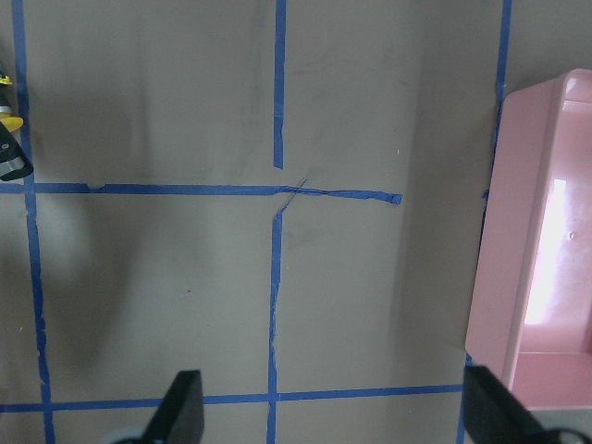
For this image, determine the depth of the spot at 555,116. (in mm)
Somewhere near 370 mm.

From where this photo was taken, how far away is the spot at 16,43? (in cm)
39.2 cm from the camera.

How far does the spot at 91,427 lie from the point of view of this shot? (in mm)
467 mm or so.

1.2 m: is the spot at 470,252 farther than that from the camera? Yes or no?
no

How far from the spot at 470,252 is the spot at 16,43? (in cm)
They're about 50.5 cm apart.

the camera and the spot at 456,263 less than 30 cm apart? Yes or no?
no

